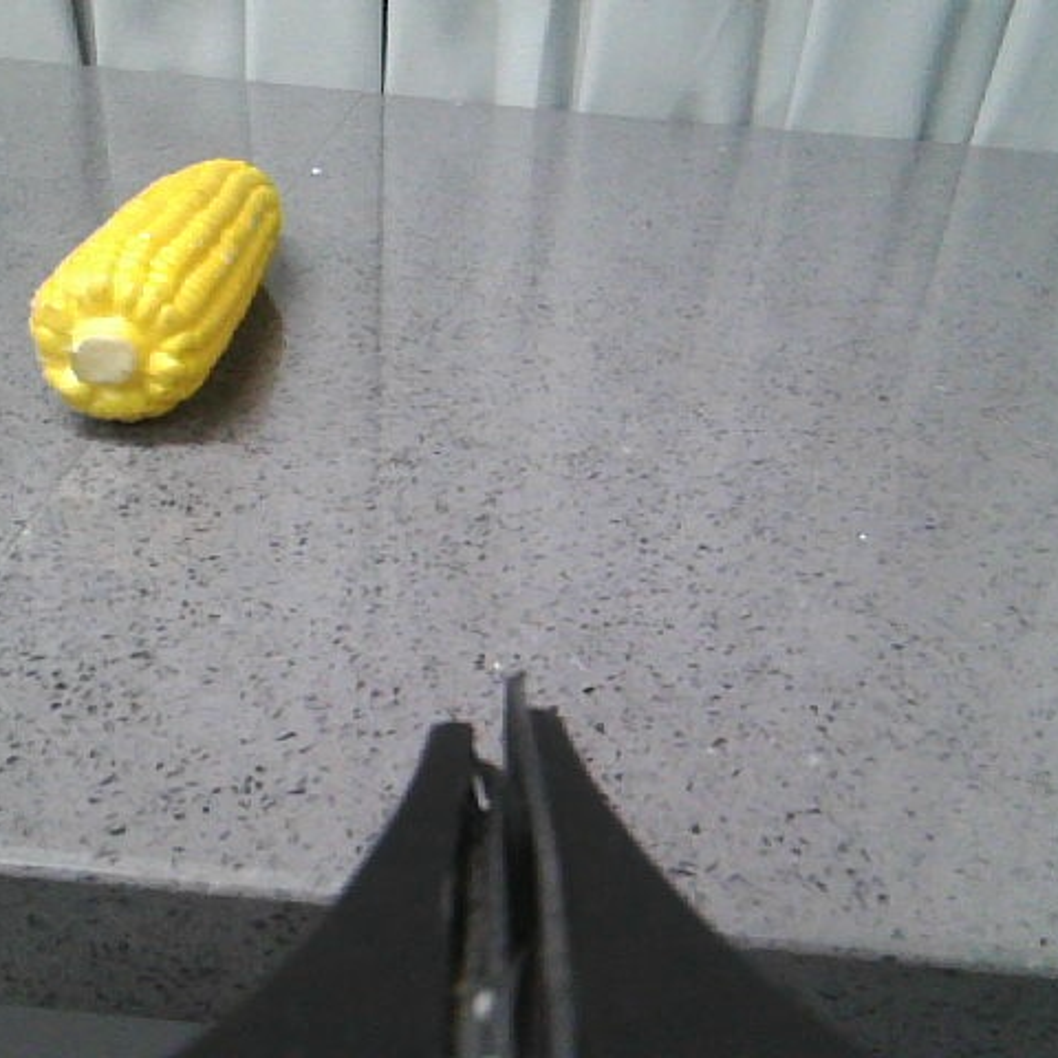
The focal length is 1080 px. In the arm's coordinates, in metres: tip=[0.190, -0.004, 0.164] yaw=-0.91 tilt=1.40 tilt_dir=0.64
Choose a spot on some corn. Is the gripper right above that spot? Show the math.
Corn: at (139, 309)
Where the gripper would land: below the picture
Offset right in the picture ≈ -0.090 m
Offset up in the picture ≈ 0.185 m
Picture right, in the arm's axes = (cos(yaw), sin(yaw)) = (cos(-0.91), sin(-0.91)) = (0.614, -0.790)
Picture up, in the arm's axes = (-sin(yaw), cos(yaw)) = (0.790, 0.614)
Move = offset right · picture right + offset up · picture up = -0.090 · (0.614, -0.790) + 0.185 · (0.790, 0.614) = (0.091, 0.185) m
Target = tip + move = (0.190, -0.004) + (0.091, 0.185) = (0.281, 0.181) m
Distance to move = √(0.091² + 0.185²) = 0.206 m
Lined up (within 0.02 m)? 0.206 ≥ 0.02, so no
